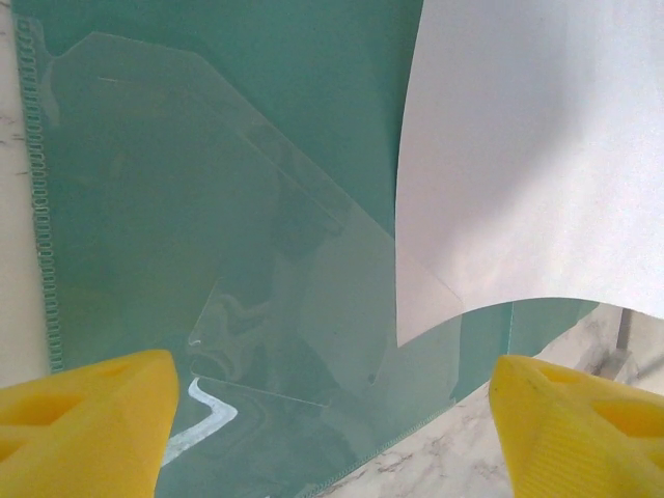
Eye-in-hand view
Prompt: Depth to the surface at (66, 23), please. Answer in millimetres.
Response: 91

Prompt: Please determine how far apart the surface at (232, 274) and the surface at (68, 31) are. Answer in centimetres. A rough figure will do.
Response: 8

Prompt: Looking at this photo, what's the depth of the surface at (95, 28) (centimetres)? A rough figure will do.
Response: 9

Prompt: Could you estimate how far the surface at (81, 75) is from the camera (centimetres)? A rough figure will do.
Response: 9

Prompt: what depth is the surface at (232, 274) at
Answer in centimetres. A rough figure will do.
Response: 13

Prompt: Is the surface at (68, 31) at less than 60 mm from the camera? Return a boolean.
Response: false

